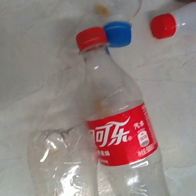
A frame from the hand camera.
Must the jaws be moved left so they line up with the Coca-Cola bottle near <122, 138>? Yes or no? no
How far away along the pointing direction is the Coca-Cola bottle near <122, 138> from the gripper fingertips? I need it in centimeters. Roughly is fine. 9 centimetres ahead.
